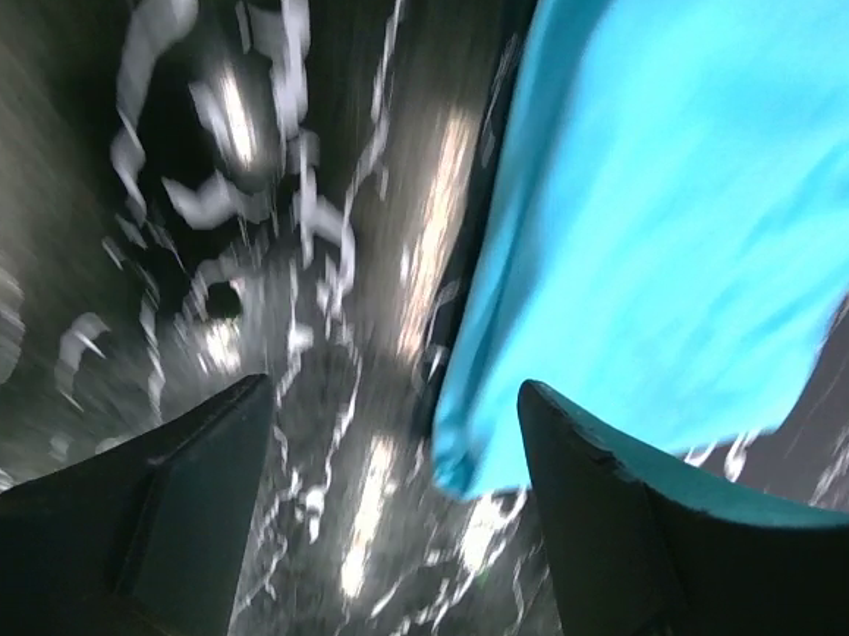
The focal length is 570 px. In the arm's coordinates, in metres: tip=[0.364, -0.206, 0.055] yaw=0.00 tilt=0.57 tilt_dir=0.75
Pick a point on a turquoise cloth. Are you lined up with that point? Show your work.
Turquoise cloth: pixel (675, 246)
Spot straight below the gripper: (345, 326)
Offset right in the picture ≈ 0.108 m
Offset up in the picture ≈ 0.020 m
Picture right, in the arm's axes = (cos(yaw), sin(yaw)) = (cos(0.00), sin(0.00)) = (1.000, 0.000)
Picture up, in the arm's axes = (-sin(yaw), cos(yaw)) = (0.000, 1.000)
Move = offset right · picture right + offset up · picture up = 0.108 · (1.000, 0.000) + 0.020 · (0.000, 1.000) = (0.108, 0.020) m
New position = tip + move = (0.364, -0.206) + (0.108, 0.020) = (0.472, -0.186) m
Distance to move = √(0.108² + 0.020²) = 0.110 m
Lined up (within 0.02 m)? 0.110 ≥ 0.02, so no
